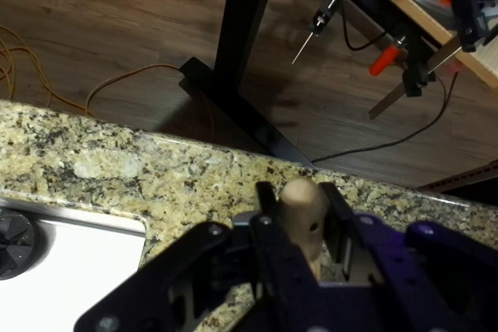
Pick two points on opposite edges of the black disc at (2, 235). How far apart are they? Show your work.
Real span ≈ 8.6 cm
Opposite edges: (1, 211), (4, 279)
Apparent span = √((4 − 1)² + (279 − 211)²) = 68 px
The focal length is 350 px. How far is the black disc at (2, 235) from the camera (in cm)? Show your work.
Distance from the camera = focal length × real span / apparent span = 350 × 8.6 / 68 = 44.3 cm
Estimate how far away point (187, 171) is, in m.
0.360
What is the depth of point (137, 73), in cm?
128.4
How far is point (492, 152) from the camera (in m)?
1.449
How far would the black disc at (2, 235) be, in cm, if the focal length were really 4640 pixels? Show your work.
Distance from the camera = focal length × real span / apparent span = 4640 × 8.6 / 68 = 586.8 cm
